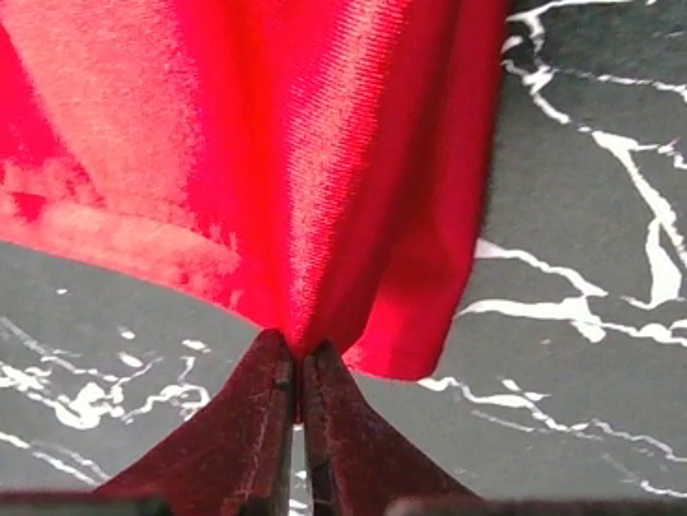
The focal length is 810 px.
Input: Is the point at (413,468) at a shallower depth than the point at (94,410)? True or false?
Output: true
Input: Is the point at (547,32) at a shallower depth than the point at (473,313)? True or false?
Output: true
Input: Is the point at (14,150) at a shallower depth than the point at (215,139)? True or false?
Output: false
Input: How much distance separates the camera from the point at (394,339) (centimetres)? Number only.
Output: 18.6
